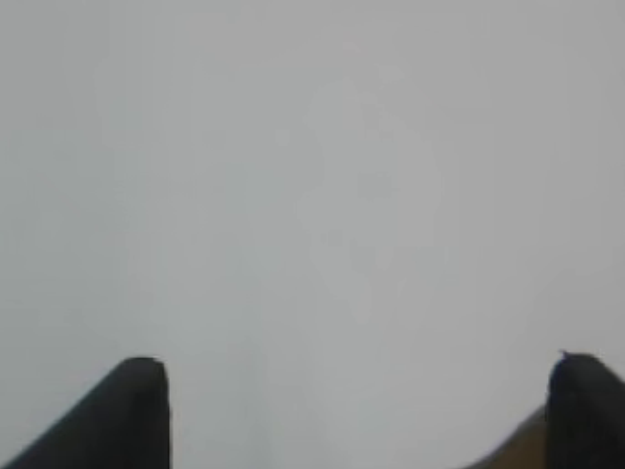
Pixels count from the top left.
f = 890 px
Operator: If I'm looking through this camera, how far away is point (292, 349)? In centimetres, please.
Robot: Roughly 36 centimetres
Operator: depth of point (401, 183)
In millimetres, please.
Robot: Roughly 396 millimetres
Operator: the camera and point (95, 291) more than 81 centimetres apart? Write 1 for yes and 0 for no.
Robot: 0
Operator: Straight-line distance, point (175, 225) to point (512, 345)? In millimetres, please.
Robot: Roughly 148 millimetres
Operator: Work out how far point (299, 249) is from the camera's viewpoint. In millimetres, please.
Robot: Roughly 378 millimetres
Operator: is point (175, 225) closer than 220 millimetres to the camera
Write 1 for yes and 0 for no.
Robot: 0
